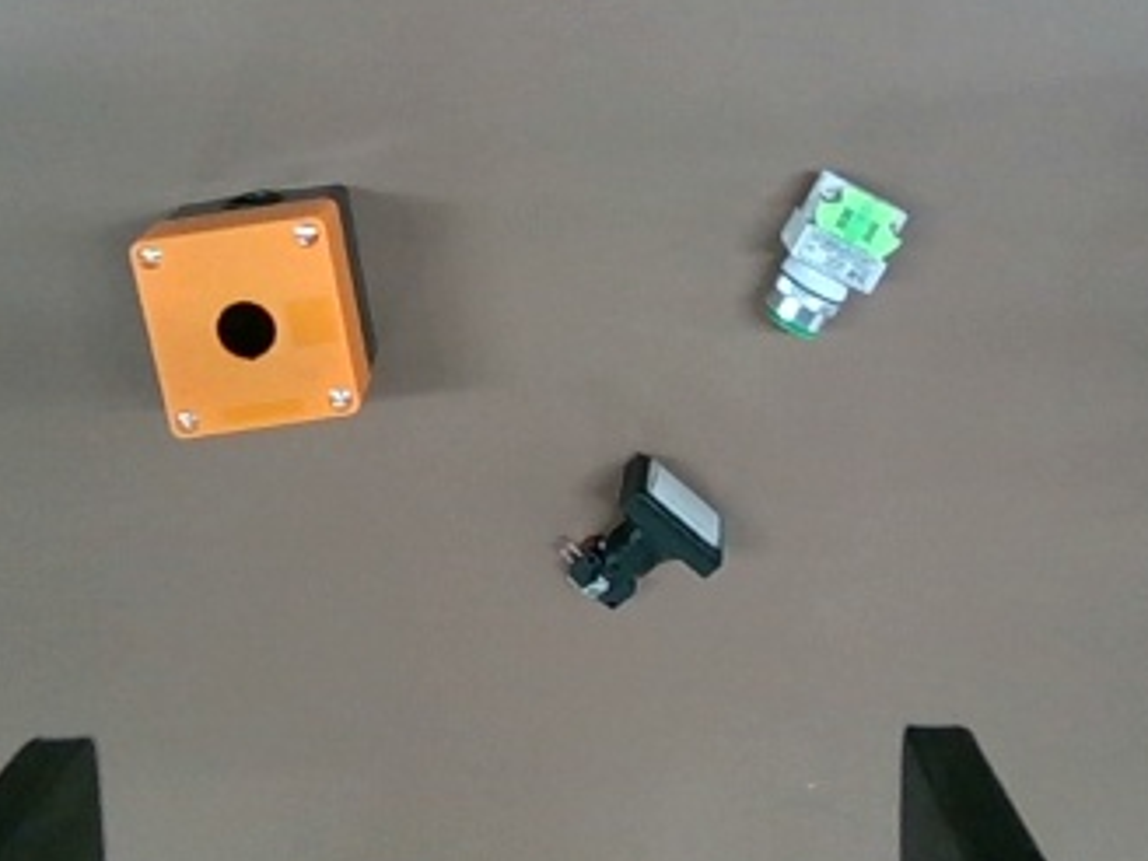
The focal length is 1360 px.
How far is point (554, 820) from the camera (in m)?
0.627
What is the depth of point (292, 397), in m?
0.503
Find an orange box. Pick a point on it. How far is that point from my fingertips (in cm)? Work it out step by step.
Where the fingertips would meet: pixel (510, 762), depth: about 16.4 cm
Orange box: pixel (253, 288), depth: about 49.2 cm
Forward = object depth - fingertip depth = 49.2 - 16.4 = 32.8 cm
Right of the fingertips: about -11.4 cm
Down from the fingertips: about -4.8 cm
Total distance = sqrt(forward^2 + right^2 + down^2) = sqrt(32.8^2 + (-11.4)^2 + (-4.8)^2) = 35.1 cm
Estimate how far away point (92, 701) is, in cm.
60.1
